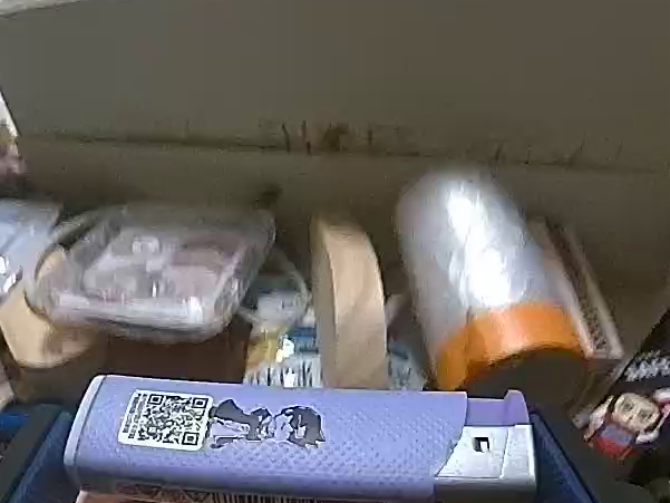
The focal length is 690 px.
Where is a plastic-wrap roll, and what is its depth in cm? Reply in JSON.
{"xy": [495, 325], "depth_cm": 16.7}
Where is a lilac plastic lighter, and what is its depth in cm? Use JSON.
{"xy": [229, 445], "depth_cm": 10.4}
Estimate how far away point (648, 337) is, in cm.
20.3
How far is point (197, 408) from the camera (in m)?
0.11
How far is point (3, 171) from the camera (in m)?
0.34
